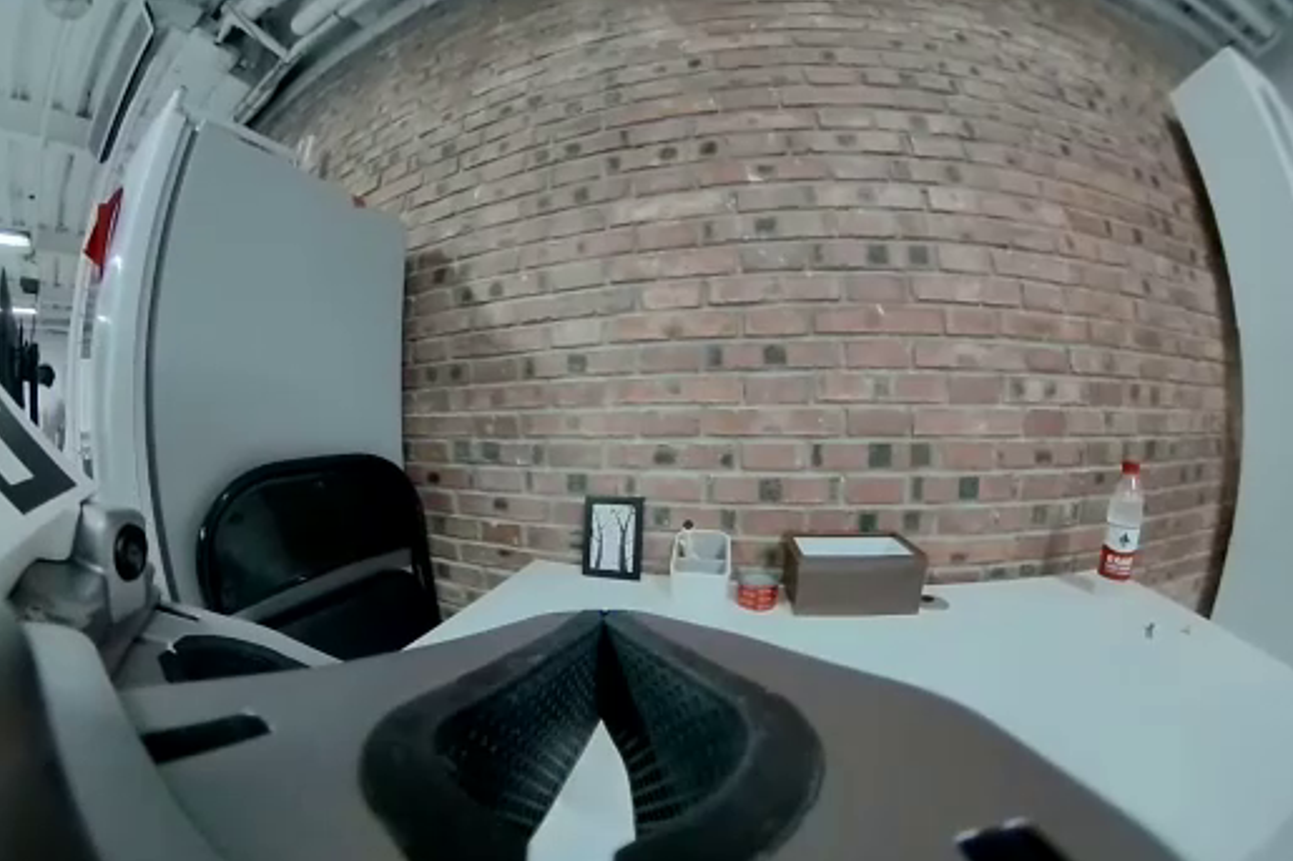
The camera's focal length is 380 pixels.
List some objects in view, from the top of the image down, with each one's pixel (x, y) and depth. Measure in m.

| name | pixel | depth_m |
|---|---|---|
| black picture frame | [633, 528] | 0.678 |
| black folding chair | [327, 553] | 0.525 |
| white container | [699, 558] | 0.629 |
| brown box | [814, 586] | 0.491 |
| red can | [756, 591] | 0.531 |

